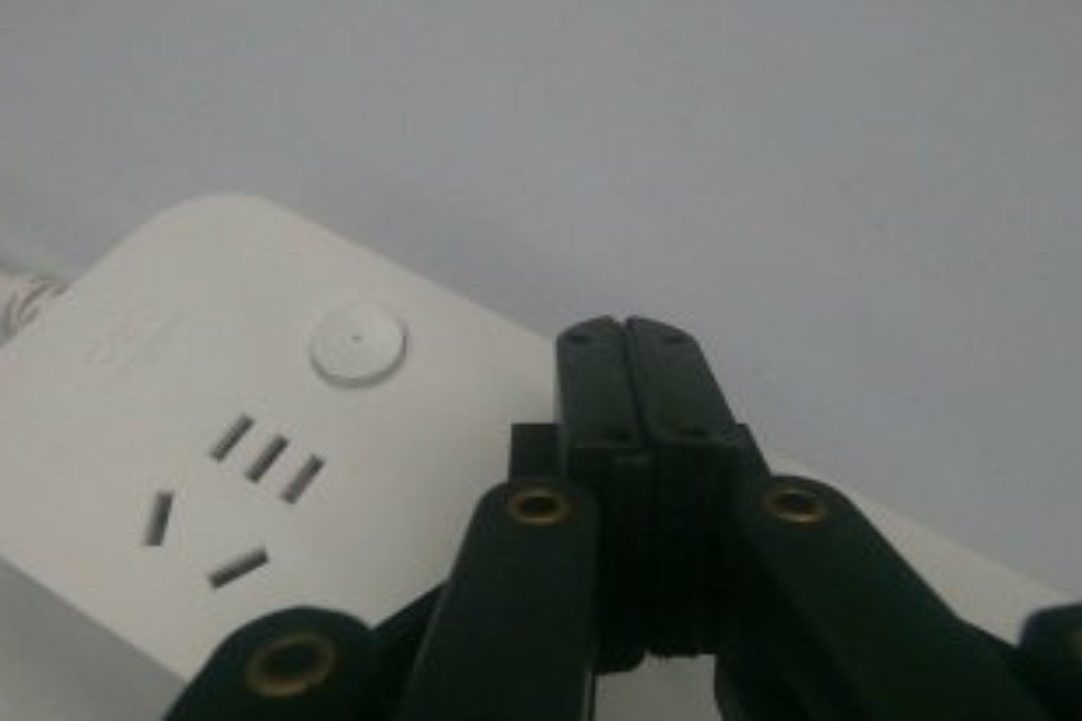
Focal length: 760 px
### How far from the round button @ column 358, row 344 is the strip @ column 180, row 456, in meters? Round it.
0.03

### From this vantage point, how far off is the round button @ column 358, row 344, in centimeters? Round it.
12

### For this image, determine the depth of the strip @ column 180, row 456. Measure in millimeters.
107

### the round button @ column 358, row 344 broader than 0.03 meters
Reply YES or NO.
NO

